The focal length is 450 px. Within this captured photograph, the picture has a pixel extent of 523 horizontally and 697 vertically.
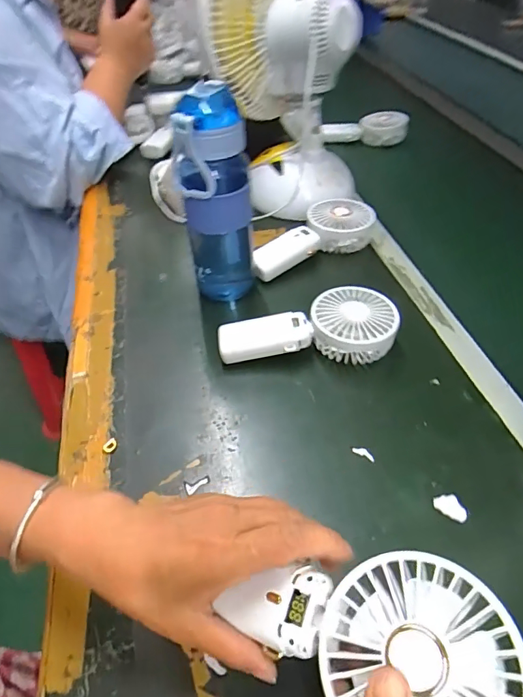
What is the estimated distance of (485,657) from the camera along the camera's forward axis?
194 mm

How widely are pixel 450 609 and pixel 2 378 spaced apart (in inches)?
55.56

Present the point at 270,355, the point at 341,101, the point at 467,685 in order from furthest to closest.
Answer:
1. the point at 341,101
2. the point at 270,355
3. the point at 467,685

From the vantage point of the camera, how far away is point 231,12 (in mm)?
609

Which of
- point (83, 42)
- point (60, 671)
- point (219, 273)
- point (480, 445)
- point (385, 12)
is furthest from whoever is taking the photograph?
point (385, 12)

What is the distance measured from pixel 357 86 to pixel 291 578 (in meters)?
1.396

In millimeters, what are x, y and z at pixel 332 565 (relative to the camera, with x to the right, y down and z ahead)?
(39, 120, 250)

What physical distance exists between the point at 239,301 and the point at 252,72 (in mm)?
317

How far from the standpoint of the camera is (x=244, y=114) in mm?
659

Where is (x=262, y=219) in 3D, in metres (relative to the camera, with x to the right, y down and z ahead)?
(0.001, -0.188, 0.662)

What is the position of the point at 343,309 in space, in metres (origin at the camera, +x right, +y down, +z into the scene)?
(0.086, -0.042, 0.477)

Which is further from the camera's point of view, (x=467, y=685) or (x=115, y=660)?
(x=115, y=660)

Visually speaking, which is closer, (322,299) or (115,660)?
(115,660)

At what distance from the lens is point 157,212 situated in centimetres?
72.7

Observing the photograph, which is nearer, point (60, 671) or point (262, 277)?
point (60, 671)

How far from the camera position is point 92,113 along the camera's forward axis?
73.0 centimetres

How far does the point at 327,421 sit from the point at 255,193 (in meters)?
0.394

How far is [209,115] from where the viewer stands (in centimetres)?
41.2

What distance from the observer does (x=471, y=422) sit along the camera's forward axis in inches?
16.52

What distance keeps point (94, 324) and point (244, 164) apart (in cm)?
24.8

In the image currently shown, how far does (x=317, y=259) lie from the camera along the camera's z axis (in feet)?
1.987

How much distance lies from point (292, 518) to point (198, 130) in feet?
1.113

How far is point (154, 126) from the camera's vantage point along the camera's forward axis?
89.1cm
